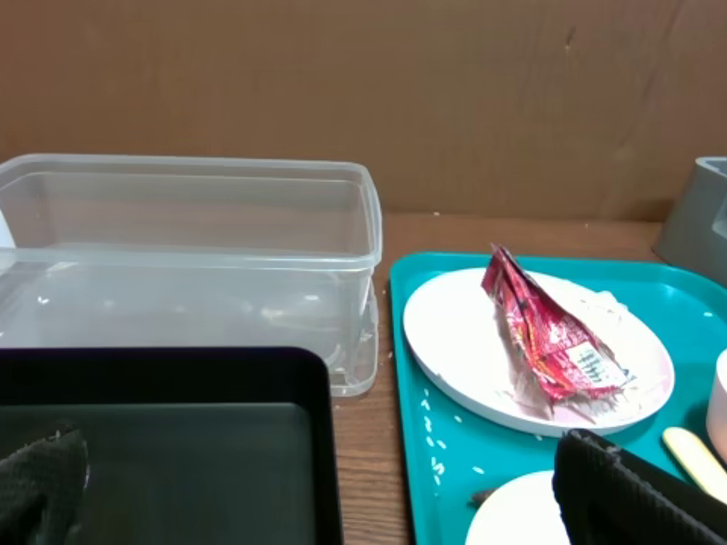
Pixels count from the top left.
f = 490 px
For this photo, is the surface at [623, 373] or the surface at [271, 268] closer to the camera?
surface at [271, 268]
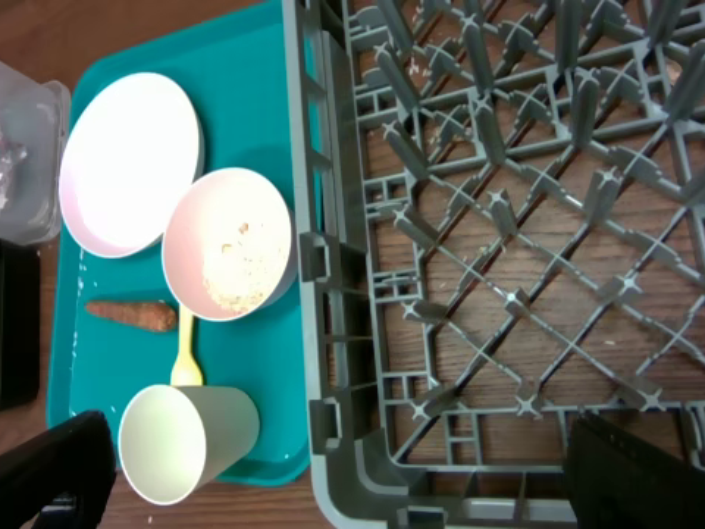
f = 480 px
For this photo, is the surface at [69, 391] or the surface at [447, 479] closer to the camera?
surface at [447, 479]
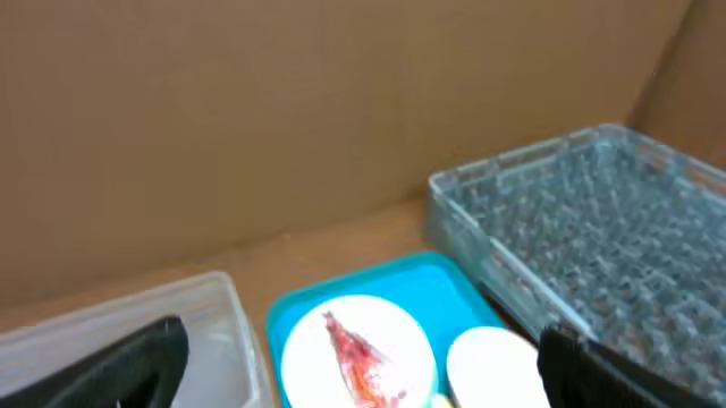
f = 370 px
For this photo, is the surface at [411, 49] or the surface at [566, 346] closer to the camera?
surface at [566, 346]
